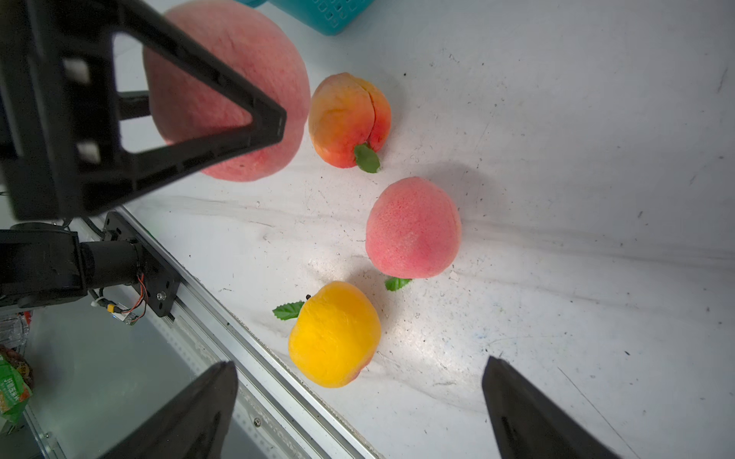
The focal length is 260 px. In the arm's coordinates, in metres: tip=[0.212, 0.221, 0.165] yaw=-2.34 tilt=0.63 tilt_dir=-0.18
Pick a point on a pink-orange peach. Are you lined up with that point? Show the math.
Pink-orange peach: at (414, 225)
Spot straight below the gripper: (422, 297)
Error right in the image ≈ 0.006 m, after correcting for the viewing angle (in raw pixels, the point is left of the landing spot)
Error up in the image ≈ 0.057 m
Image right, in the arm's axes = (cos(yaw), sin(yaw)) = (cos(-2.34), sin(-2.34)) = (-0.696, -0.718)
Image up, in the arm's axes = (-sin(yaw), cos(yaw)) = (0.718, -0.696)
Move = error right × image right + error up × image up = 0.006 × (-0.696, -0.718) + 0.057 × (0.718, -0.696) = (0.037, -0.044) m
Goal = tip + move = (0.212, 0.221) + (0.037, -0.044) = (0.249, 0.177) m
Length of the move = √(0.037² + (-0.044)²) = 0.057 m
Lined up (within 0.02 m)? 0.057 ≥ 0.02, so no
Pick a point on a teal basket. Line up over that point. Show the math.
Teal basket: at (327, 16)
Spot straight below the gripper: (422, 297)
Error right in the image ≈ -0.076 m
Error up in the image ≈ 0.238 m
Image right, in the arm's axes = (cos(yaw), sin(yaw)) = (cos(-2.34), sin(-2.34)) = (-0.696, -0.718)
Image up, in the arm's axes = (-sin(yaw), cos(yaw)) = (0.718, -0.696)
Move = error right × image right + error up × image up = -0.076 × (-0.696, -0.718) + 0.238 × (0.718, -0.696) = (0.224, -0.111) m
Goal = tip + move = (0.212, 0.221) + (0.224, -0.111) = (0.436, 0.110) m
Length of the move = √(0.224² + (-0.111)²) = 0.250 m
Already lined up (within 0.02 m)? 0.250 ≥ 0.02, so no
